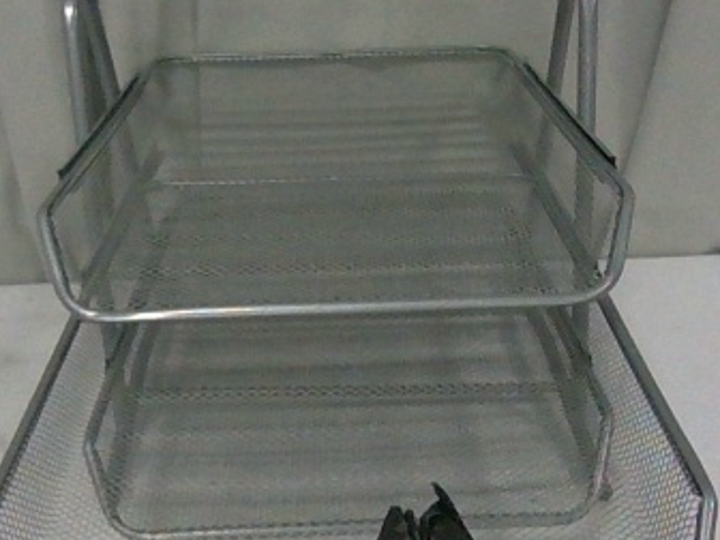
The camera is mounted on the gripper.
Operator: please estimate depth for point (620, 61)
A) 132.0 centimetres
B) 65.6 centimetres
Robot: B)
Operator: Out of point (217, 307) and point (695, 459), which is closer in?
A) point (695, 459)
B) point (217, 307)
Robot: A)
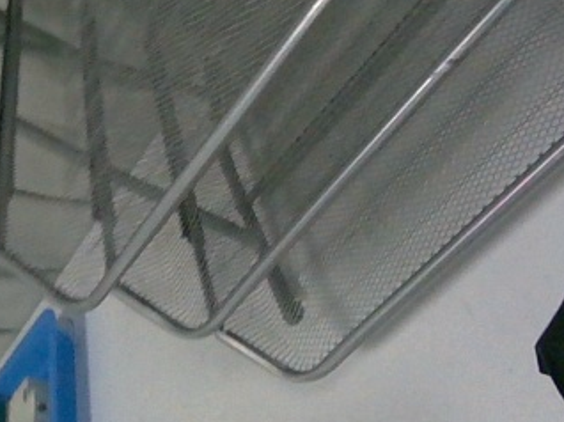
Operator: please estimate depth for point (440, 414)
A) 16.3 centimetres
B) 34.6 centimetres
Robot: B)
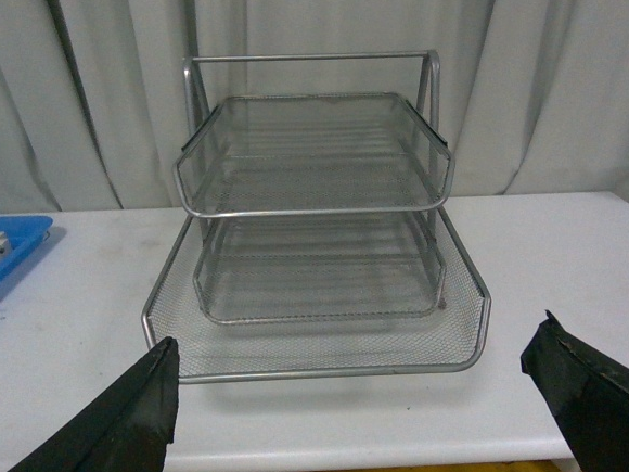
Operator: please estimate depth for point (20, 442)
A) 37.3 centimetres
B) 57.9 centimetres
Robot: A)
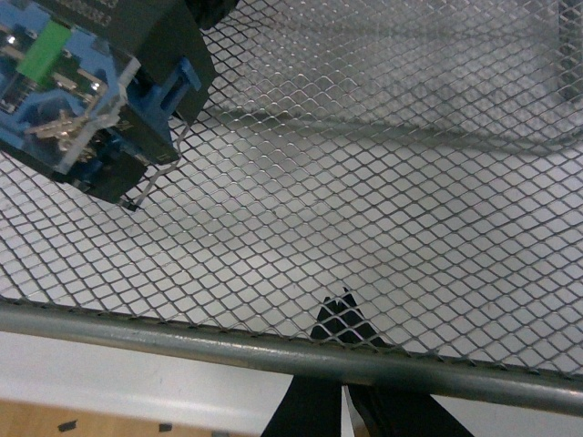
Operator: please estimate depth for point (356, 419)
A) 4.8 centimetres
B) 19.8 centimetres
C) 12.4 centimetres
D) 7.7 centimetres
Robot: D)
